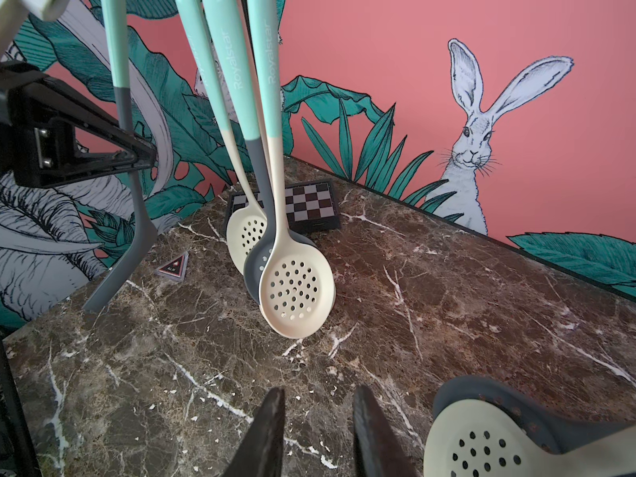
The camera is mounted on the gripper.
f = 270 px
**Question:** For this photo, is the spot at pixel (152, 29) or the spot at pixel (197, 444) closer to the camera? Reply in plain English.
**Answer:** In the depth comparison of the spot at pixel (152, 29) and the spot at pixel (197, 444), the closer one is the spot at pixel (197, 444).

**Question:** What distance separates the spot at pixel (271, 189) from the camera? Give it in cm. Reply in plain English.
**Answer:** The spot at pixel (271, 189) lies at roughly 26.9 centimetres from the camera.

**Question:** For this image, is the spot at pixel (475, 396) less than 10 centimetres away from the camera? Answer yes or no.
**Answer:** No.

**Question:** Tell me: the spot at pixel (186, 241) or the spot at pixel (356, 328), which is nearer the camera? Reply in plain English.
**Answer:** Of the spot at pixel (186, 241) and the spot at pixel (356, 328), the lower depth value goes to the spot at pixel (356, 328).

**Question:** What's the camera depth reading for the spot at pixel (429, 325)? Give it in cm. Reply in plain English.
**Answer:** Along the camera's viewing axis, the spot at pixel (429, 325) is 42.3 centimetres out.

**Question:** Can you estimate how far the spot at pixel (197, 444) is from the spot at pixel (475, 396)? Give it in cm. Reply in plain English.
**Answer:** As the crow flies, the spot at pixel (475, 396) to the spot at pixel (197, 444) is 33.8 centimetres.

